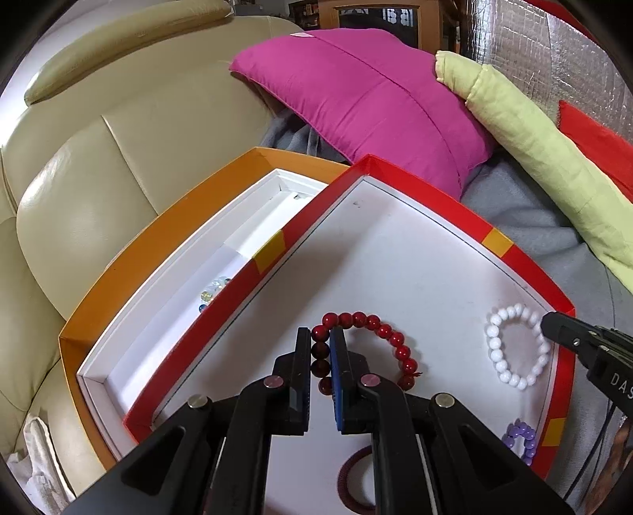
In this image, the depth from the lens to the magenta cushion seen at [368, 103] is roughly 9 in.
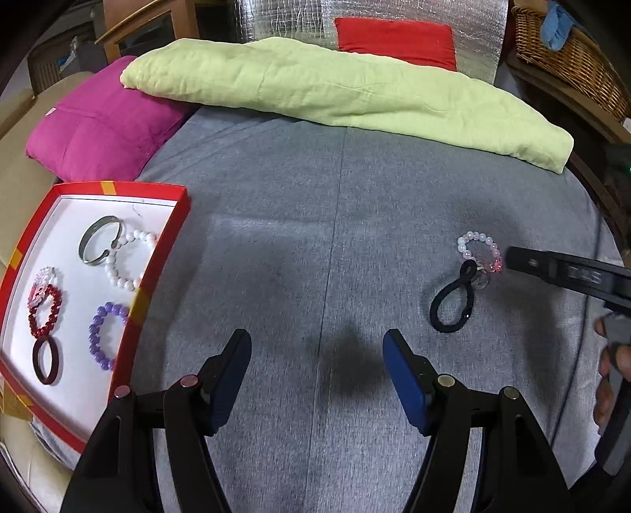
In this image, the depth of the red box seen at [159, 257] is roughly 7 in.
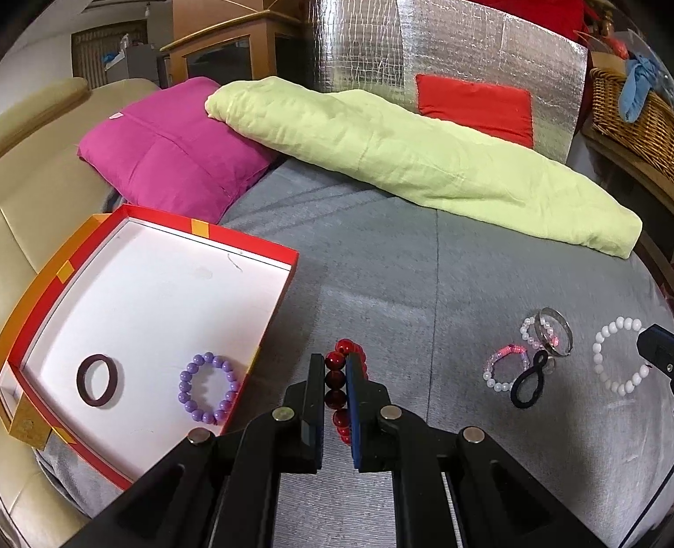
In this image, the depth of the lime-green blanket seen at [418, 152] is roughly 14 in.
